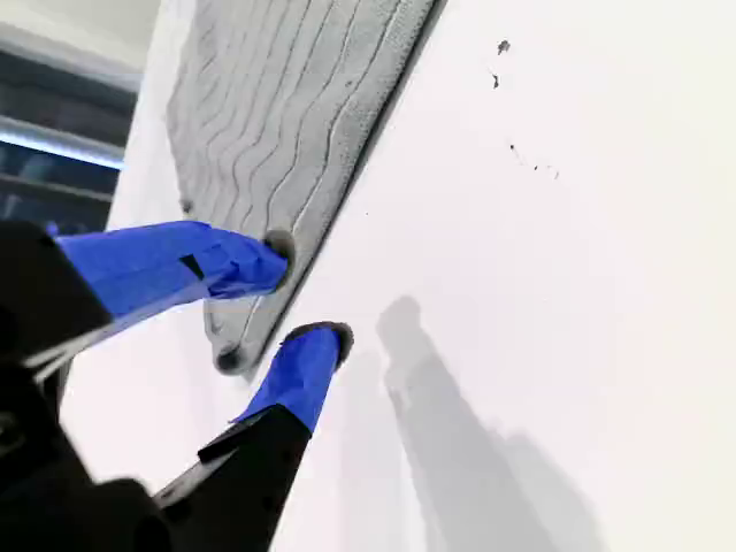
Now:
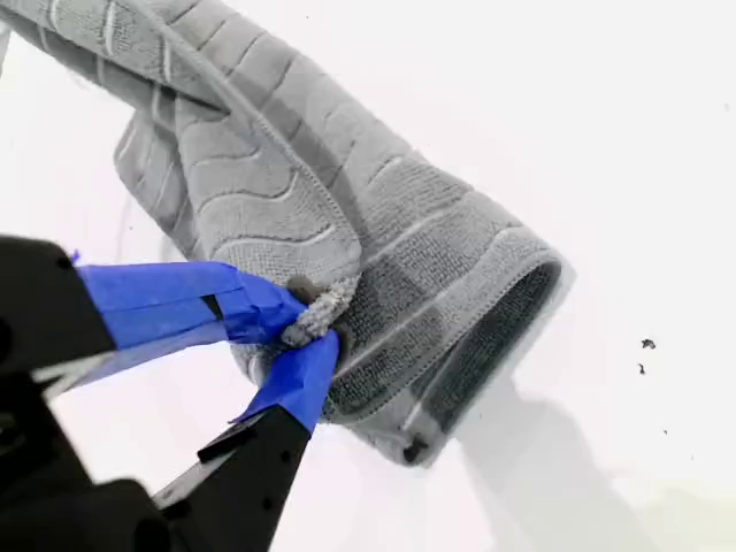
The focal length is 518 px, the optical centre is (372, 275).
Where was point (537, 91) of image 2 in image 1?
out of view
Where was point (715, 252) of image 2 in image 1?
out of view
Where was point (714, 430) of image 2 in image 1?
[546, 78]
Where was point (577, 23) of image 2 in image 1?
out of view
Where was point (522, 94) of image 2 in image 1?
out of view
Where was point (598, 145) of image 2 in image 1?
out of view
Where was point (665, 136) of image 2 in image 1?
out of view
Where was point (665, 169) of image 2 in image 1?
out of view
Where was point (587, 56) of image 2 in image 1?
out of view
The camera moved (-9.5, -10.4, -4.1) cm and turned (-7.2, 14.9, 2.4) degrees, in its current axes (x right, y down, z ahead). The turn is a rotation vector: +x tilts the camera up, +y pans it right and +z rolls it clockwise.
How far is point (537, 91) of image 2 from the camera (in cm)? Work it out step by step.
Same point in image 1: out of view, so can't triangulate
Depth by eye: about 19.2 cm
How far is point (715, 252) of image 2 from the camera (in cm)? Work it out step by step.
Same point in image 1: out of view, so can't triangulate
Depth by eye: about 15.6 cm
